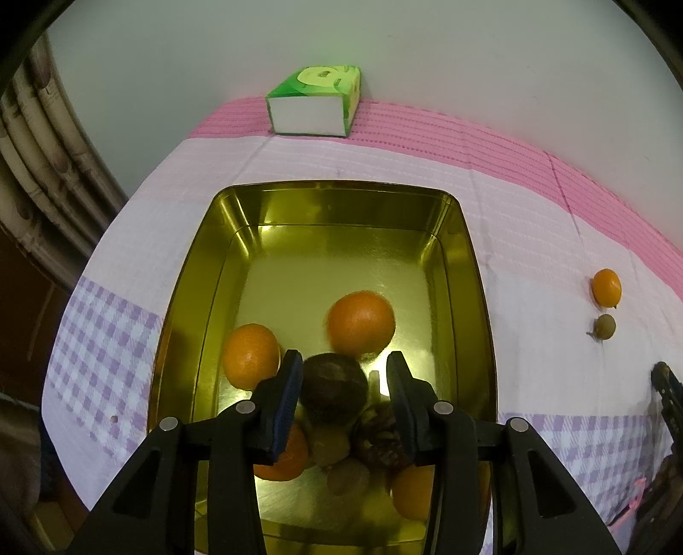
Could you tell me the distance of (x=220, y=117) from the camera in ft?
1.077

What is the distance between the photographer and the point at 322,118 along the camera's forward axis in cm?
25.8

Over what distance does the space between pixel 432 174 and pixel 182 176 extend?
0.957ft

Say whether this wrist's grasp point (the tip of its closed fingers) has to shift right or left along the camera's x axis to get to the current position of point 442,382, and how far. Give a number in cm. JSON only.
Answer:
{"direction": "right", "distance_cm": 6.5}

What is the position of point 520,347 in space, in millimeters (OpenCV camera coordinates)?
(134, 43, 161)

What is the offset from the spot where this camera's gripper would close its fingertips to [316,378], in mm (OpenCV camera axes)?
(-13, 12, 0)

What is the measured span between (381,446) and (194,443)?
0.300 ft

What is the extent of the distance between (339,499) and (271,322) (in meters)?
0.125

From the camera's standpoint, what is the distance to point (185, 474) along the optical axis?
50mm

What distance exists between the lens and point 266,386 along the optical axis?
3.41 inches

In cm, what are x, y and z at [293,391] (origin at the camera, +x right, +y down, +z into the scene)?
(-1.9, 3.9, 9.4)

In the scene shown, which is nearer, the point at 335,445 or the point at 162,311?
the point at 335,445

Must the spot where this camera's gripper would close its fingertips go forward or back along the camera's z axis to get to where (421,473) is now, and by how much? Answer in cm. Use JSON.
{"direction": "back", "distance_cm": 2.6}

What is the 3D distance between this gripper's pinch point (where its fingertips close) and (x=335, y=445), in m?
0.048

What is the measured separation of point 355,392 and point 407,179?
20.6 cm

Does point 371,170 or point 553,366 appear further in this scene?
point 371,170

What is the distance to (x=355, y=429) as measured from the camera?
0.422 ft

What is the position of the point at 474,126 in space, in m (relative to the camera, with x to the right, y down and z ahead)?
(0.199, -0.247, 0.303)

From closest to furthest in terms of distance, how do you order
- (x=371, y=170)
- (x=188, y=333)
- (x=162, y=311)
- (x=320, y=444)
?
1. (x=320, y=444)
2. (x=188, y=333)
3. (x=162, y=311)
4. (x=371, y=170)

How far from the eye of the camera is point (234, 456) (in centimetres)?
5.3

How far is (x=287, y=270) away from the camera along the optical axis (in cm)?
19.0

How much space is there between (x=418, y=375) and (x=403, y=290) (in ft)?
0.198

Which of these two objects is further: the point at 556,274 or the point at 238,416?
the point at 556,274

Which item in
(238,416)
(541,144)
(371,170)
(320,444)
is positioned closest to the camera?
(238,416)

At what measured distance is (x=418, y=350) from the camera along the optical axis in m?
0.163

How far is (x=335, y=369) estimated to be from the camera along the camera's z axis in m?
0.134

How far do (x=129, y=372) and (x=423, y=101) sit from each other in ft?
1.589
